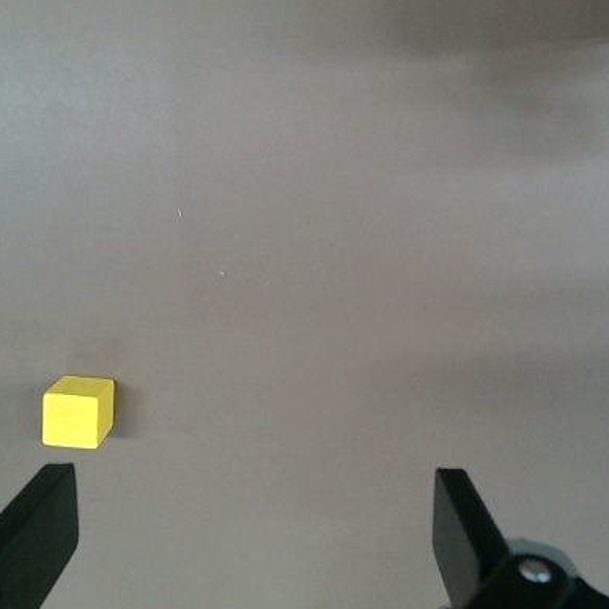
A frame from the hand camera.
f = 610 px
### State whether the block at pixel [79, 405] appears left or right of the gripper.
Left

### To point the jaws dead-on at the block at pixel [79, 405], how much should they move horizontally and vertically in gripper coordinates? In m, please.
Left 0.181 m, then down 0.109 m

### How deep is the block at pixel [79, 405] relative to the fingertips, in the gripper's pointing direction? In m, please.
0.362 m

